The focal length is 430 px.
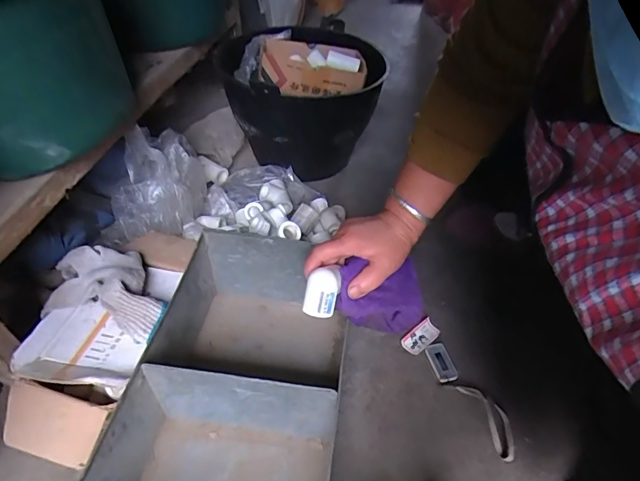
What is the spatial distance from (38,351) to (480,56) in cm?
51.7

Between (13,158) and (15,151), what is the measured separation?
1.6 cm

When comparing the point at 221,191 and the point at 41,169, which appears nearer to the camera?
the point at 41,169

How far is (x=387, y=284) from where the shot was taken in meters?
0.440

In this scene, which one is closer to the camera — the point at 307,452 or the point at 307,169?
the point at 307,452

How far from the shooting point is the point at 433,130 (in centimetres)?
42.7

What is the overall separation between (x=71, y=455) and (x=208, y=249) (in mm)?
262

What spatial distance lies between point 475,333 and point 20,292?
24.69 inches

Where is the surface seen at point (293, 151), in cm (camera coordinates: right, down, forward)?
(-4.4, -15.1, 73.0)

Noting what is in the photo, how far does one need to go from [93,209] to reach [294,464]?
47.2cm

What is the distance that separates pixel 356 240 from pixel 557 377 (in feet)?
1.115

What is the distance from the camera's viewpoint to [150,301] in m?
0.467

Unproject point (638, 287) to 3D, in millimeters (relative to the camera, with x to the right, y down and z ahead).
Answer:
(140, 21, 185)

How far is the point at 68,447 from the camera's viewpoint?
0.415m

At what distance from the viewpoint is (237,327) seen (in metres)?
0.601

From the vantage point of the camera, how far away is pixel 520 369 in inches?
22.28

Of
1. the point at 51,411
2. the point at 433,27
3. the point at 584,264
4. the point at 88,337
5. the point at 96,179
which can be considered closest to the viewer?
the point at 584,264

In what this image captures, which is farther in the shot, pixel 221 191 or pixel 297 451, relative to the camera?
pixel 221 191

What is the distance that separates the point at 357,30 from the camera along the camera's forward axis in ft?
4.229

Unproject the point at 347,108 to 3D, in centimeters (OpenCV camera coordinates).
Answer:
(4.3, -20.4, 66.1)

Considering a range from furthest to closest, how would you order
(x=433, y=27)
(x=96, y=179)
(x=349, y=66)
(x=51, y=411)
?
(x=433, y=27), (x=349, y=66), (x=96, y=179), (x=51, y=411)

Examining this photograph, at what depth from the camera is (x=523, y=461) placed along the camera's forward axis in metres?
0.485

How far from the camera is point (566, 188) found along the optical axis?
0.836ft
